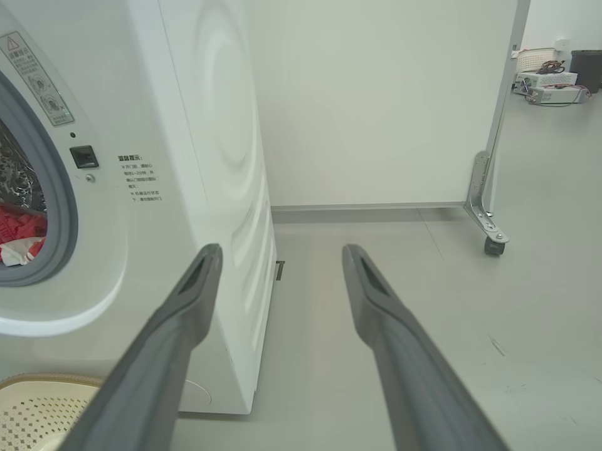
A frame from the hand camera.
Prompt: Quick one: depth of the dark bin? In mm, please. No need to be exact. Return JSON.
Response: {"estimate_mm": 2763}

